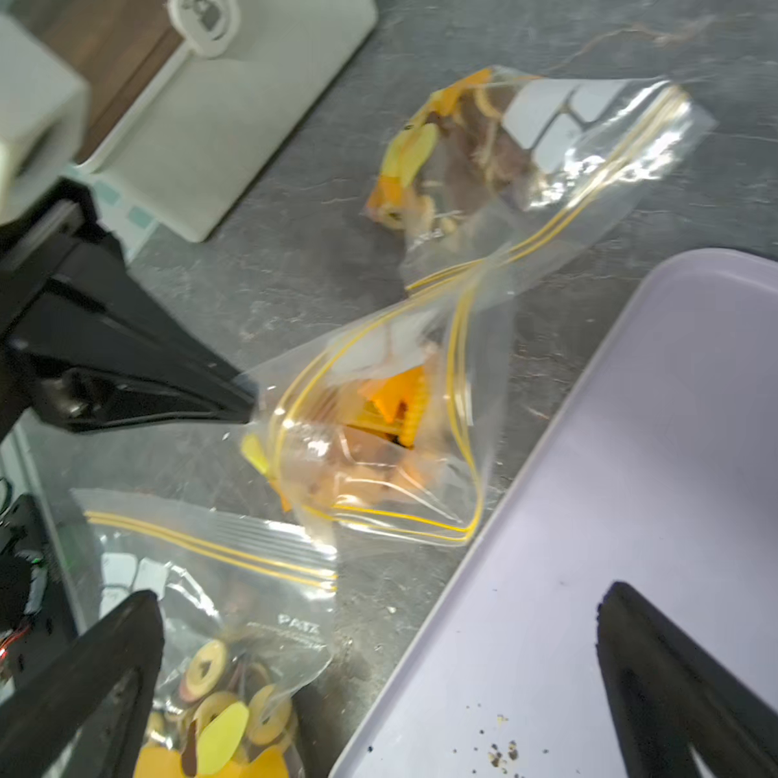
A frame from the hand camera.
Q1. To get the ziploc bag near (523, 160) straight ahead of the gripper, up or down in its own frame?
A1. up

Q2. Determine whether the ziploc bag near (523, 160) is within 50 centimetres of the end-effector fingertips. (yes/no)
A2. yes

